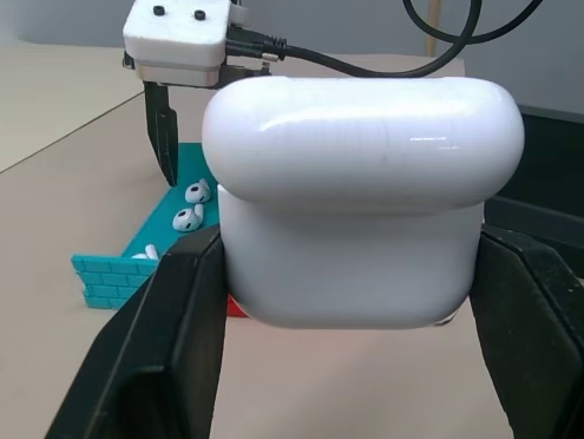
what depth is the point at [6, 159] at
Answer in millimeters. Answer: 437
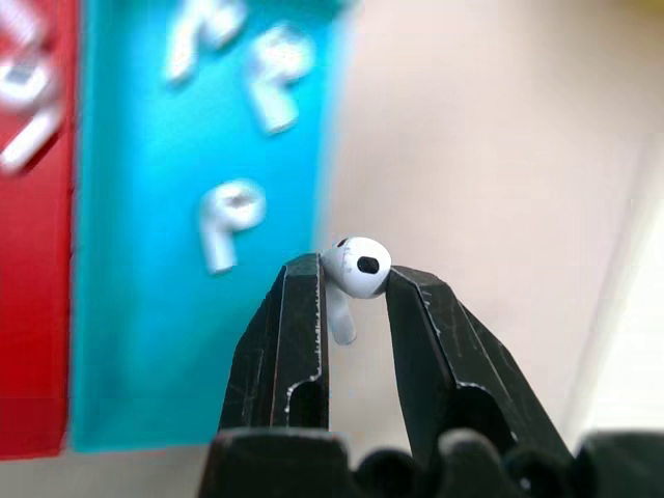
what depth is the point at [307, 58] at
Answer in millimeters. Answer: 141
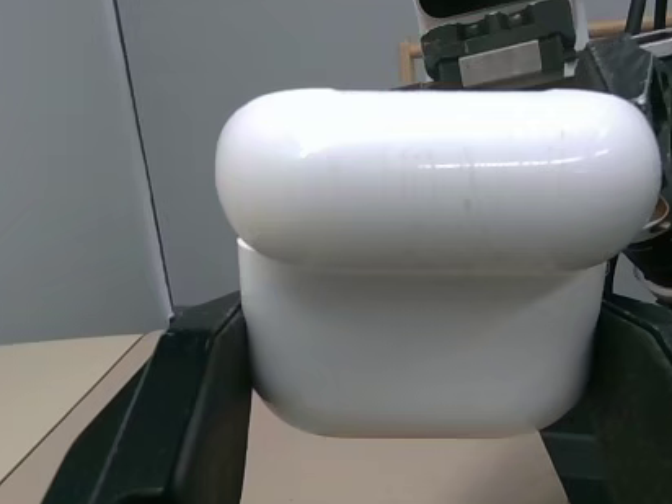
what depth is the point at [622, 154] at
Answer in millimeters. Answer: 70
